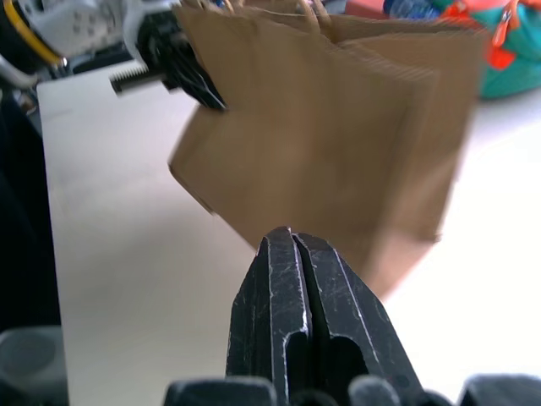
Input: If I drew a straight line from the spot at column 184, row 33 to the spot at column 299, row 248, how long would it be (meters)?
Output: 0.205 meters
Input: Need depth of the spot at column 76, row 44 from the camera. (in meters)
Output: 0.300 meters
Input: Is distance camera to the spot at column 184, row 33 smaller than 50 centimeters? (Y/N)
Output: Y
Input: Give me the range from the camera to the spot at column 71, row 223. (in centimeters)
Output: 33.5 centimeters
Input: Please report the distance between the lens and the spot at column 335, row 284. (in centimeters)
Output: 6.7 centimeters
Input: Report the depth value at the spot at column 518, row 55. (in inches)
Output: 14.9 inches
